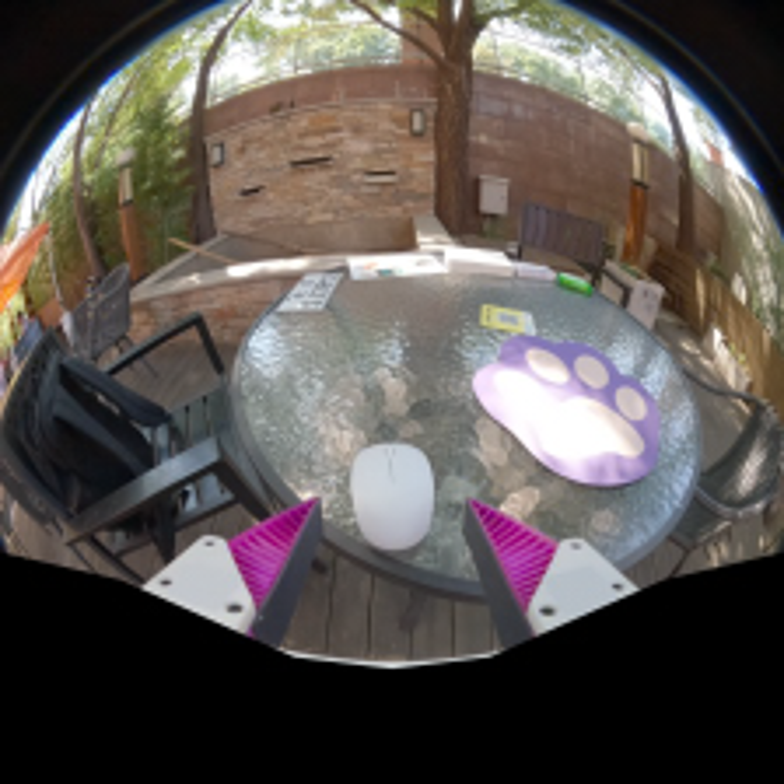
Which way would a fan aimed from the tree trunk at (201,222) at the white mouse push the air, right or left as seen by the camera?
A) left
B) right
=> B
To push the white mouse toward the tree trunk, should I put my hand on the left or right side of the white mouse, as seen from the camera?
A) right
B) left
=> A
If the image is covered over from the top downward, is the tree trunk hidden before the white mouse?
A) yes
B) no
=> A
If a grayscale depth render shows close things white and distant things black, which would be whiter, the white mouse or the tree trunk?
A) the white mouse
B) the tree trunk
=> A
